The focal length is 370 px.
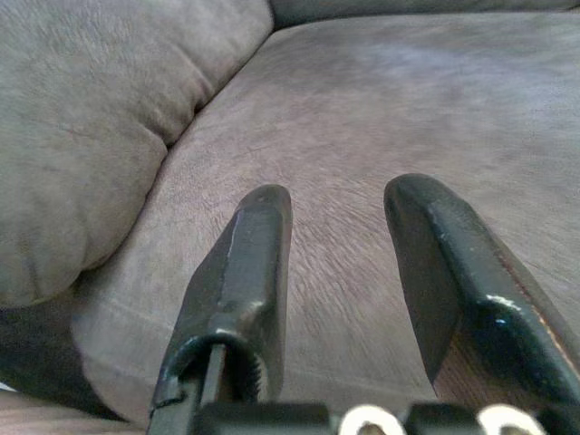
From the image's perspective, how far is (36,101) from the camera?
19.1 cm

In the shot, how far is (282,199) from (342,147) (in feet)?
0.570

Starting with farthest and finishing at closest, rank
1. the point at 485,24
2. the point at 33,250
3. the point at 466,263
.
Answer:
1. the point at 485,24
2. the point at 33,250
3. the point at 466,263

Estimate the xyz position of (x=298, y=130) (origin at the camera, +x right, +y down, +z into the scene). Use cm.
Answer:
(0.6, -5.8, 27.2)

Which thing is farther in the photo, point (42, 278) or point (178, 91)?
point (178, 91)

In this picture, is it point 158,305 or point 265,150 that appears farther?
point 265,150

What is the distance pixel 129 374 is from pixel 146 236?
86 mm

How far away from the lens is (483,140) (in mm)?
241

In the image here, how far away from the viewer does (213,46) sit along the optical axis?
1.179 ft

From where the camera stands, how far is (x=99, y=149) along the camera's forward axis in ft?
0.689

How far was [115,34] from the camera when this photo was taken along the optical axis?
0.254 m

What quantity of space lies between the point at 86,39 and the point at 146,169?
3.53 inches

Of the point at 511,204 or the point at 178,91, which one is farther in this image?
the point at 178,91

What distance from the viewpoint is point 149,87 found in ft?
0.855

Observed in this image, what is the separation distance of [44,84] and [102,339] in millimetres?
150

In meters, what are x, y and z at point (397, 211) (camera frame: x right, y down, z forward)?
(0.026, 0.001, 0.089)

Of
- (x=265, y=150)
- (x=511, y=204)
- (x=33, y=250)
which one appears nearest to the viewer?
(x=33, y=250)

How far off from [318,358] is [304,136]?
5.91 inches

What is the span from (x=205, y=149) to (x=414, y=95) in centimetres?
16.6

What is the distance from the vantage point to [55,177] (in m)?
0.186

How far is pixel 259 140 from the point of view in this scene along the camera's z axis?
10.65 inches

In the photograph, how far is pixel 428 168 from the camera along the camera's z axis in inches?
9.09

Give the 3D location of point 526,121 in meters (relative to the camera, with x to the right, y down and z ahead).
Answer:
(0.162, -0.059, 0.249)
